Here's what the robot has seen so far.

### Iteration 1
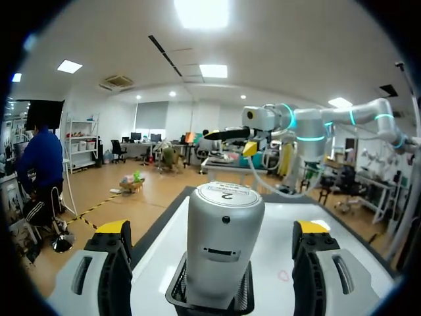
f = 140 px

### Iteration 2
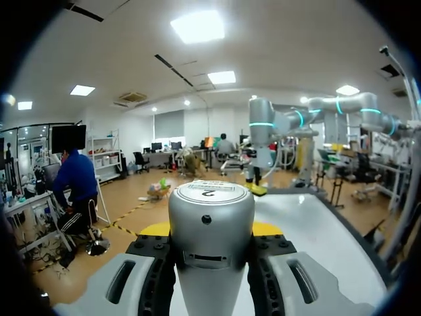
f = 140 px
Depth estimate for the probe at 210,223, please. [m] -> That's 0.06 metres.
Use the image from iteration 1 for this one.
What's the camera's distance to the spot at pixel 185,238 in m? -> Approximately 0.29 metres.
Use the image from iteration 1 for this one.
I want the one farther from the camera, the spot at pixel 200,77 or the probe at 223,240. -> It would be the spot at pixel 200,77.
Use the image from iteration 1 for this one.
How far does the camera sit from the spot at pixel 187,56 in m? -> The camera is 2.11 metres from the spot at pixel 187,56.
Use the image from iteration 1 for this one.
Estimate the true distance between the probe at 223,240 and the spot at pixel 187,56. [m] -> 2.99 metres
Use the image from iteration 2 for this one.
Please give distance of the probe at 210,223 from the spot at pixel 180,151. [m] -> About 4.55 metres apart.
